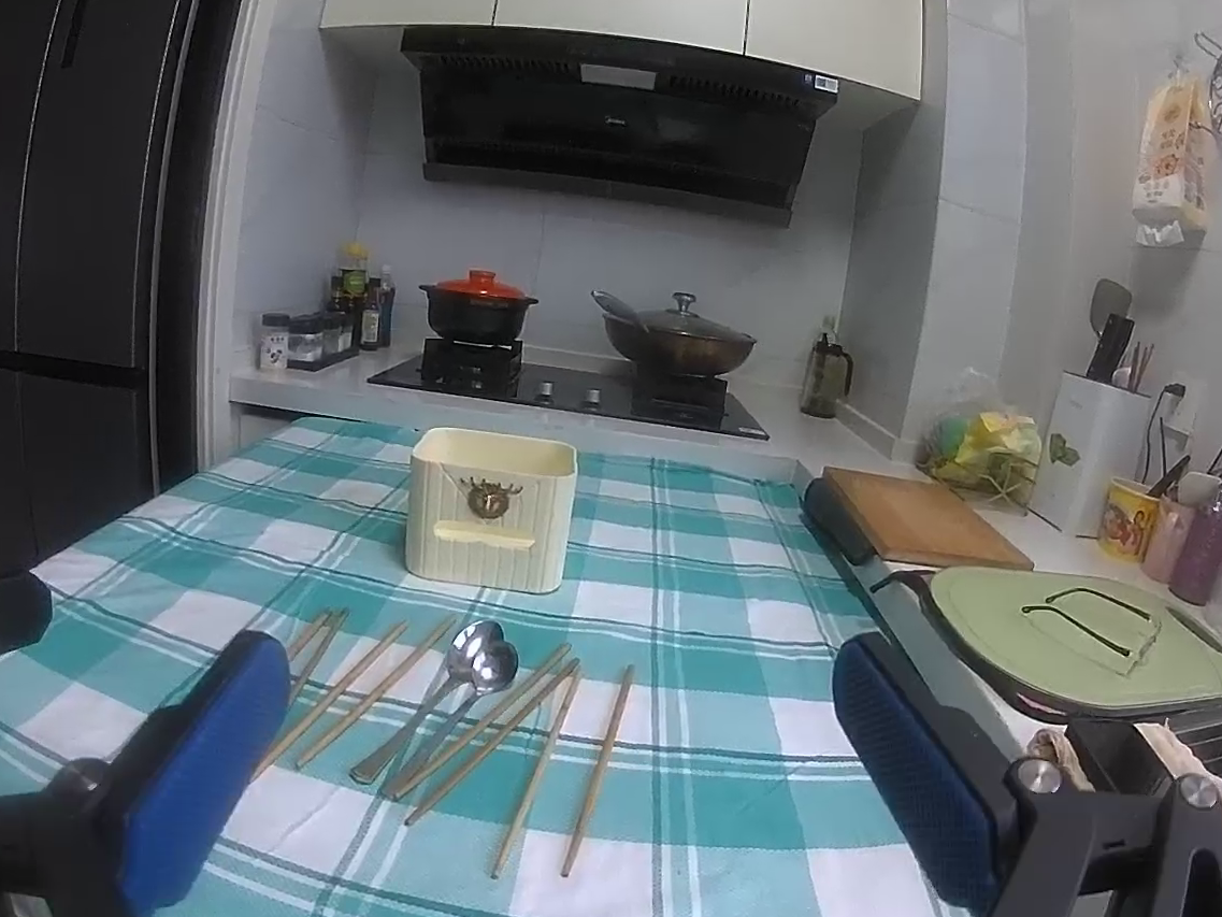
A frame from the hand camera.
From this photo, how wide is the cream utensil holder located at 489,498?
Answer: 6.0 inches
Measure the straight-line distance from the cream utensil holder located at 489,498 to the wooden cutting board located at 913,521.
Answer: 20.1 inches
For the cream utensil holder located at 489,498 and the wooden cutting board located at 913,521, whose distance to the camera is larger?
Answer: The wooden cutting board
